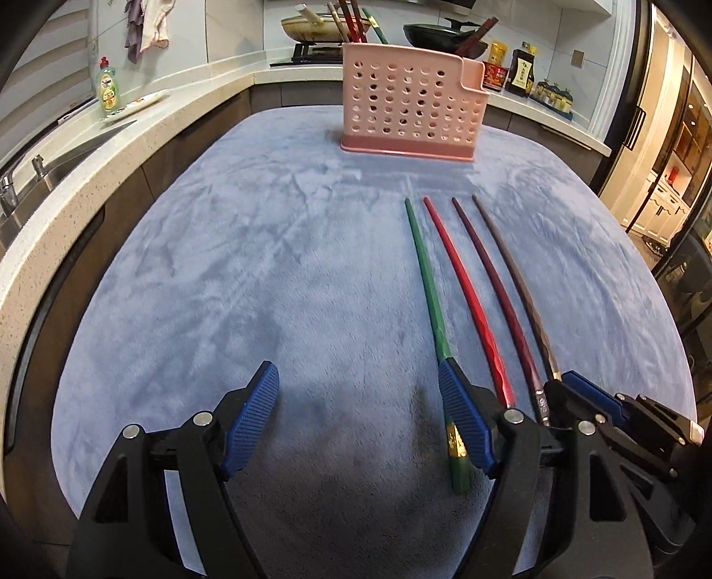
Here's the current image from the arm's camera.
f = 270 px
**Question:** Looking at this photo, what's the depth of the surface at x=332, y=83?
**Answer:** about 59.7 centimeters

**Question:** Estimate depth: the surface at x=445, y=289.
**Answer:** about 18.6 centimeters

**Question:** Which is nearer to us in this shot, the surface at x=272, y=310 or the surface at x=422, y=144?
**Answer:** the surface at x=272, y=310

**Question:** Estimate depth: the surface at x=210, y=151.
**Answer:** about 32.7 centimeters

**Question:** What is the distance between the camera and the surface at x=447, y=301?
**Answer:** about 17.9 centimeters

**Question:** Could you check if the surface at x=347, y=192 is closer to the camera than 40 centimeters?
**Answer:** yes

